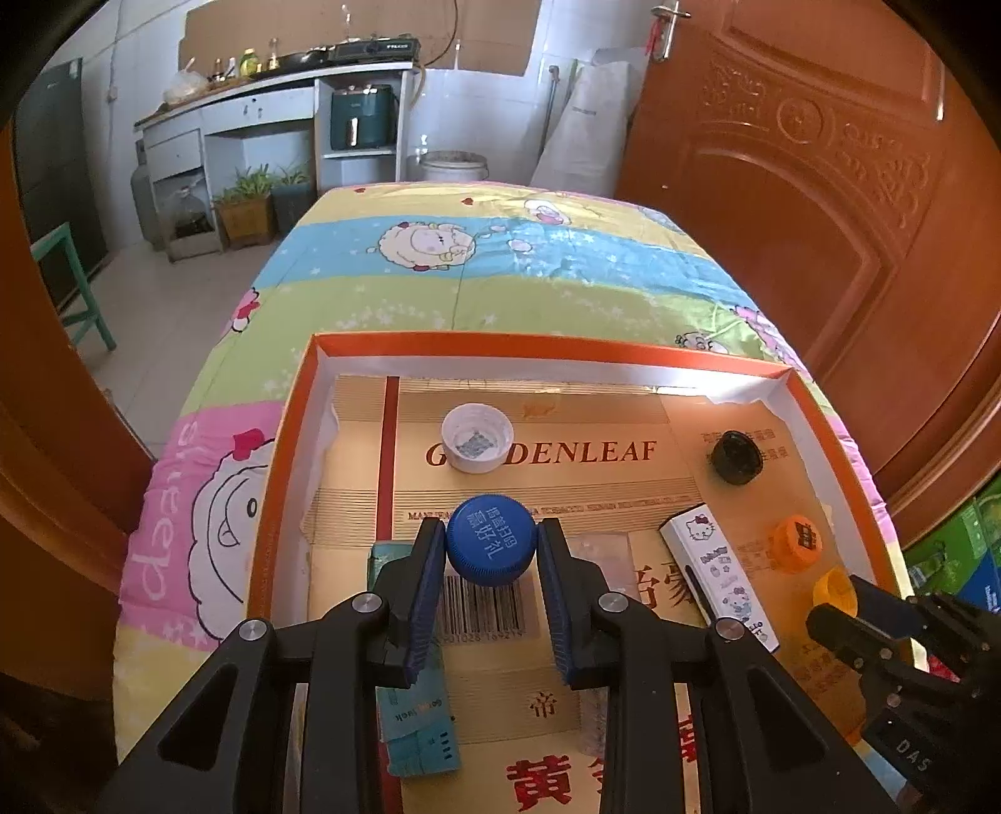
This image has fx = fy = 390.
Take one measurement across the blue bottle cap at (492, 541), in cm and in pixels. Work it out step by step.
Actual size ≈ 3.1 cm
Edges: (492, 494), (492, 587)
Size in pixels = 587 - 494 = 93 px
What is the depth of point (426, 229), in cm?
32.6
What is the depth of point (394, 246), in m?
0.298
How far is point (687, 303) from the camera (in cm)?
29.8
